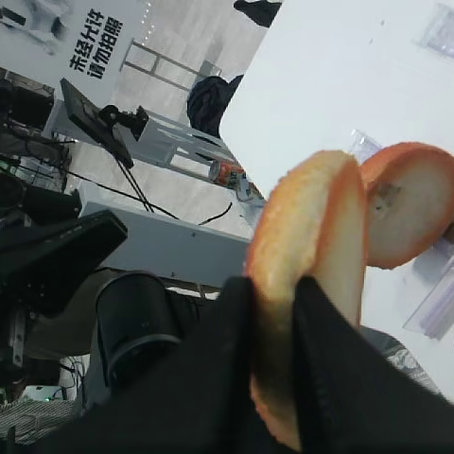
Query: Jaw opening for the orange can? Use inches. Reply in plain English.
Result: Somewhere near 3.2in.
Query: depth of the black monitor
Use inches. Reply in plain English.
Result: The black monitor sits about 41.0in away.
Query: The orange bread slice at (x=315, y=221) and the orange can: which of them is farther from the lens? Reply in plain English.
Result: The farther one is the orange can.
